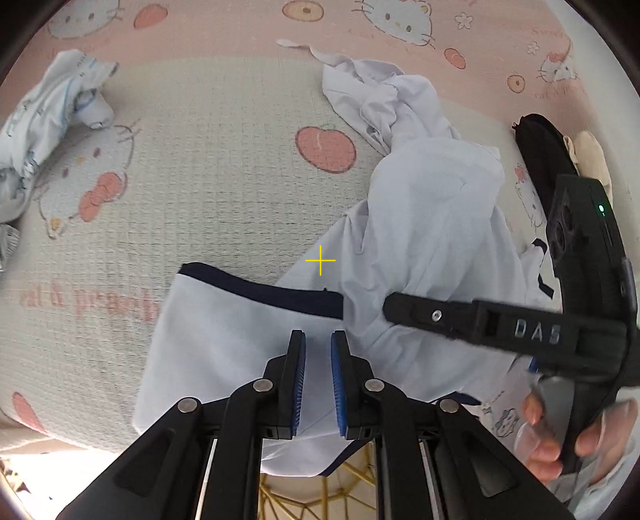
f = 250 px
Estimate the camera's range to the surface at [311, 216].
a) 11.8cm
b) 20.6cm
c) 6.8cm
b
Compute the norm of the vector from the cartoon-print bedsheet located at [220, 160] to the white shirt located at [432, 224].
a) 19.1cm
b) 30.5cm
a
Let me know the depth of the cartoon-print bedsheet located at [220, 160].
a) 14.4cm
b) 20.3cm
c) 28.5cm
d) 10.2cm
b
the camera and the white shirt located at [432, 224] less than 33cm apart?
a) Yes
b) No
a
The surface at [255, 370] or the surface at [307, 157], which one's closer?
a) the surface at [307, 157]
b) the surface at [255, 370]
b
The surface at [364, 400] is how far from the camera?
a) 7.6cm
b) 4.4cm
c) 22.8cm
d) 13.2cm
a
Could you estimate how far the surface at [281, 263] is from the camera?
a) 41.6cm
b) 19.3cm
b
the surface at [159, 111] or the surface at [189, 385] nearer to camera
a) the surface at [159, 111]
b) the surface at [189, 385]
b
